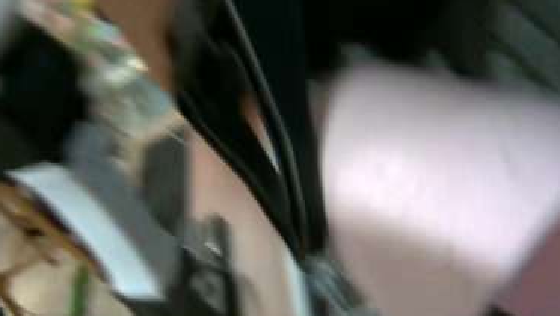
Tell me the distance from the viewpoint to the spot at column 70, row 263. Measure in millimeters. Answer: 2151 millimeters
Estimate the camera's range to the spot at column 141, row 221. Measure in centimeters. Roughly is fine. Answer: 45 centimeters
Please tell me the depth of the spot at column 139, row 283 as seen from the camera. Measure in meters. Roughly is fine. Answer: 0.47 meters
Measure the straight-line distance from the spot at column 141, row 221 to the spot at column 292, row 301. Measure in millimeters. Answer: 243 millimeters
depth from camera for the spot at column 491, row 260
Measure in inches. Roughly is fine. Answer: 4 inches
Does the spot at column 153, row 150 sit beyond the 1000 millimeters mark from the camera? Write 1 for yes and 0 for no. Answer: 1
